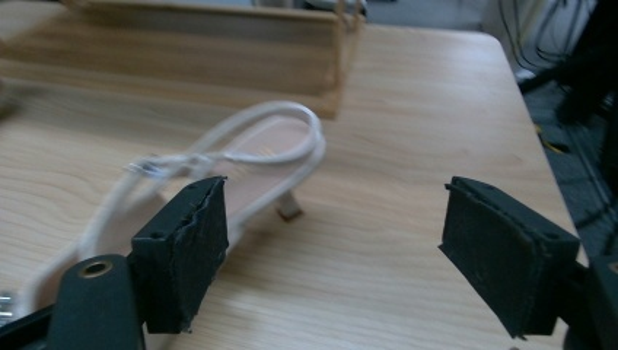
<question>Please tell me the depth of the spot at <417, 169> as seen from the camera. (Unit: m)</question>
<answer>The camera is 0.258 m from the spot at <417, 169>.</answer>
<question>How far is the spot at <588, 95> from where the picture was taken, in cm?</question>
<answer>It's roughly 105.6 cm from the lens.</answer>
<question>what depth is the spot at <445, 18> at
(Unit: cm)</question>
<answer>The spot at <445, 18> sits about 178.0 cm away.</answer>
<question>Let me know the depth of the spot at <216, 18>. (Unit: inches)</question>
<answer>It's roughly 17.9 in from the lens.</answer>
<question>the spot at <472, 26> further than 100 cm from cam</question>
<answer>Yes</answer>
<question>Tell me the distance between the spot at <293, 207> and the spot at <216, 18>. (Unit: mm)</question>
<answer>359 mm or so.</answer>
